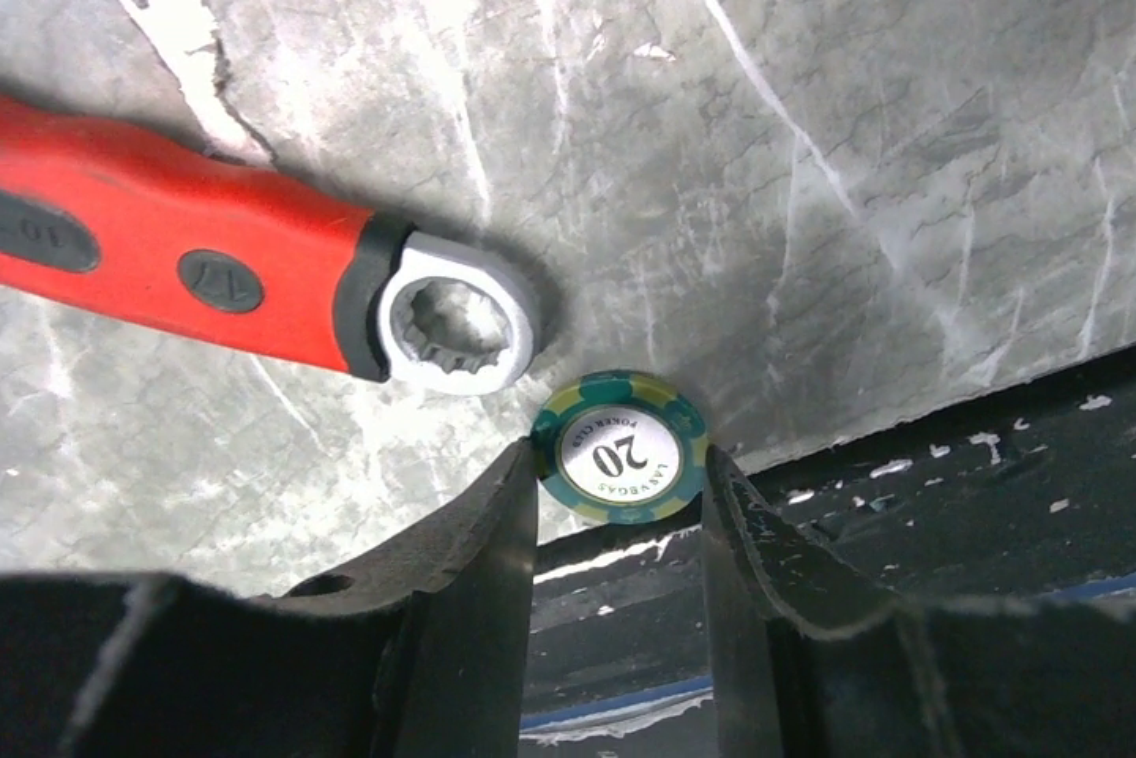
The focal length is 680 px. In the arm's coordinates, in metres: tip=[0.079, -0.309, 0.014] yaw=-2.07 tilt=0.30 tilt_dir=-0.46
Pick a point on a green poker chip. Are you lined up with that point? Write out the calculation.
Green poker chip: at (616, 430)
Where the gripper would land: (626, 463)
Offset right in the image ~ -0.003 m
Offset up in the image ~ 0.009 m
Image right, in the arm's axes = (cos(yaw), sin(yaw)) = (cos(-2.07), sin(-2.07)) = (-0.479, -0.878)
Image up, in the arm's axes = (-sin(yaw), cos(yaw)) = (0.878, -0.479)
Move = offset right * image right + offset up * image up = -0.003 * (-0.479, -0.878) + 0.009 * (0.878, -0.479) = (0.009, -0.002) m
Goal = tip + move = (0.079, -0.309) + (0.009, -0.002) = (0.088, -0.311) m
Distance to move = sqrt(0.009**2 + (-0.002)**2) = 0.009 m
Lined up (within 0.02 m)? 0.009 < 0.02, so yes
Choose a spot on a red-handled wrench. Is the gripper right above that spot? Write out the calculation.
Red-handled wrench: at (166, 237)
Where the gripper would land: (626, 463)
Offset right in the image ~ -0.077 m
Offset up in the image ~ 0.055 m
Image right, in the arm's axes = (cos(yaw), sin(yaw)) = (cos(-2.07), sin(-2.07)) = (-0.479, -0.878)
Image up, in the arm's axes = (-sin(yaw), cos(yaw)) = (0.878, -0.479)
Move = offset right * image right + offset up * image up = -0.077 * (-0.479, -0.878) + 0.055 * (0.878, -0.479) = (0.085, 0.041) m
Goal = tip + move = (0.079, -0.309) + (0.085, 0.041) = (0.164, -0.268) m
Distance to move = sqrt(0.085**2 + 0.041**2) = 0.094 m
Lined up (within 0.02 m)? 0.094 >= 0.02, so no
